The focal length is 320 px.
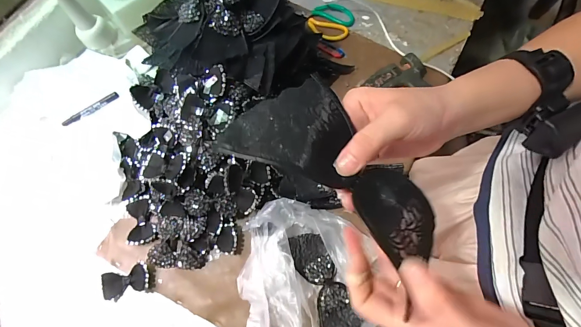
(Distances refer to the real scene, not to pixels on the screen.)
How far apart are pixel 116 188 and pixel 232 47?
1.166 feet

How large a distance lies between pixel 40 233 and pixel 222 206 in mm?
371

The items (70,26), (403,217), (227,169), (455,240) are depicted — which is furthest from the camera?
(70,26)

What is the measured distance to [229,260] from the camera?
60.4 centimetres

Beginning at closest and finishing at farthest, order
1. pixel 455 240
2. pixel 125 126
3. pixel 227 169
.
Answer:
pixel 455 240
pixel 227 169
pixel 125 126

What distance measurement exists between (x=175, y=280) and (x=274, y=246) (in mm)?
195

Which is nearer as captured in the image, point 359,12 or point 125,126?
point 125,126

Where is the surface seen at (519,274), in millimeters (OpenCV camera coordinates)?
(226, 109, 319)

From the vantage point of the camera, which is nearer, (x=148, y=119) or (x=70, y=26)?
(x=148, y=119)

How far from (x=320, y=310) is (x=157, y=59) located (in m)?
0.558

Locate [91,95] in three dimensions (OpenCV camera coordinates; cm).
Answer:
(-41.5, -14.1, 67.5)

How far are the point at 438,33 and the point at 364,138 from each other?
68.4 cm

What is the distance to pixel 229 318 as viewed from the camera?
22.43 inches

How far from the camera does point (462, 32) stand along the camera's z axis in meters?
0.767

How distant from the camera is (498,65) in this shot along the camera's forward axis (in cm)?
30.3

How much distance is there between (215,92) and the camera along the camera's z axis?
1.890 feet

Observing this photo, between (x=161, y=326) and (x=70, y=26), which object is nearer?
(x=161, y=326)

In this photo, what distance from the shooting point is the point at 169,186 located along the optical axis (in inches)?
22.34

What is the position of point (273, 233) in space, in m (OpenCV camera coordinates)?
(-0.031, 0.128, 0.593)

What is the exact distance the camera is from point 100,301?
58.1 cm

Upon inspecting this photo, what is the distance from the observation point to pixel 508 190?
354 mm

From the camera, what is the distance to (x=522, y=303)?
313mm

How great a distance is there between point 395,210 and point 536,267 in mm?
173
